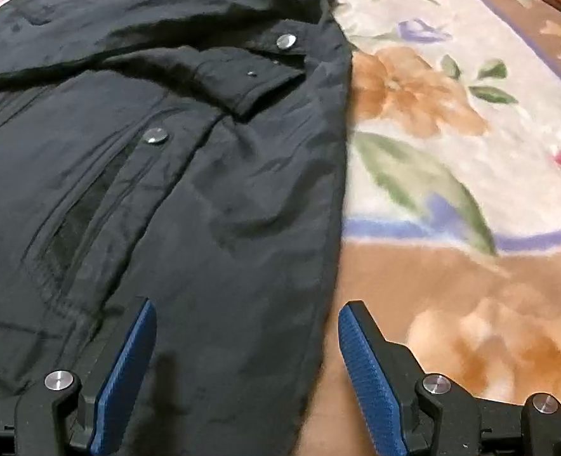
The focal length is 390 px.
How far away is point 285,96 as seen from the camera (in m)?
0.256

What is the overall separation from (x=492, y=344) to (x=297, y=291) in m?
0.086

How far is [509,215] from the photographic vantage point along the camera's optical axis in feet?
0.670

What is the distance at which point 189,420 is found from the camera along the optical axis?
114 millimetres

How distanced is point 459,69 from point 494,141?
134mm

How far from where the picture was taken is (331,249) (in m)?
0.161

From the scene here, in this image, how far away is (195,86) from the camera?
0.844 ft

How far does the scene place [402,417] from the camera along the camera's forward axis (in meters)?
0.070

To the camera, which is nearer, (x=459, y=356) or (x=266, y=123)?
(x=459, y=356)

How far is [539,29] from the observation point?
0.408 m

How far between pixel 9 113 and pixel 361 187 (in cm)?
24.5

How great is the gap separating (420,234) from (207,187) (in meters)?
0.107

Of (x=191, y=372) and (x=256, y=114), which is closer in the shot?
(x=191, y=372)

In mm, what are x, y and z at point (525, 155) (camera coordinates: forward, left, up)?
(251, -188, 52)

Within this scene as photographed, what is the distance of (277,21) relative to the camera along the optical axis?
302mm

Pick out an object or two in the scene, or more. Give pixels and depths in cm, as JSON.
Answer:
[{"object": "black jacket", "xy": [80, 178], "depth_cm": 18.1}]

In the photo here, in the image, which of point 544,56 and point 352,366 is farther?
point 544,56

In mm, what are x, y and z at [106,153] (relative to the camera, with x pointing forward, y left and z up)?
(197, 95, 40)
